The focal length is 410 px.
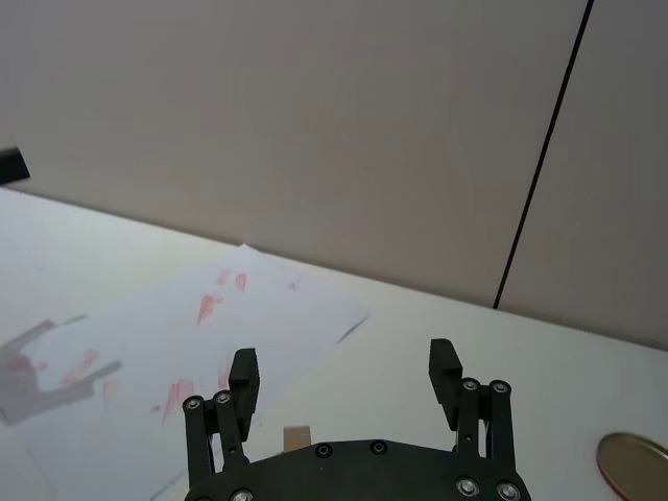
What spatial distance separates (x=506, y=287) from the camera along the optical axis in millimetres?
481

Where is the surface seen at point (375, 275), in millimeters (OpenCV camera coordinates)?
(50, 31, 525)

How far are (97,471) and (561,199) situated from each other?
0.477 meters

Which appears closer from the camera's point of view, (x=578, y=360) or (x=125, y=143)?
(x=578, y=360)

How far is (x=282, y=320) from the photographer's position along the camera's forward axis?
0.443 m

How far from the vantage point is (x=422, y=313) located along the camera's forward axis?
0.467 m

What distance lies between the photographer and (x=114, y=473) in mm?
287

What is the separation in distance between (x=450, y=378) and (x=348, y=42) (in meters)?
0.381

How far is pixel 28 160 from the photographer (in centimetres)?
62.1

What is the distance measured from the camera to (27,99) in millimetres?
577

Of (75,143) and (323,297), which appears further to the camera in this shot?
(75,143)

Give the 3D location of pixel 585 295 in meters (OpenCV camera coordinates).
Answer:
(0.279, 0.051, 0.456)

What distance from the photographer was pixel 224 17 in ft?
1.490

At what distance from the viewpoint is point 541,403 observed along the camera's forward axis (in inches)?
14.91

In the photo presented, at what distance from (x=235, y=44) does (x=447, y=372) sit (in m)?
0.442

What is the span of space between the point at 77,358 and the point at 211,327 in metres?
0.122

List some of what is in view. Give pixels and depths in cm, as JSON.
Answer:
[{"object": "yellowish round disc", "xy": [637, 466], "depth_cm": 32.8}]
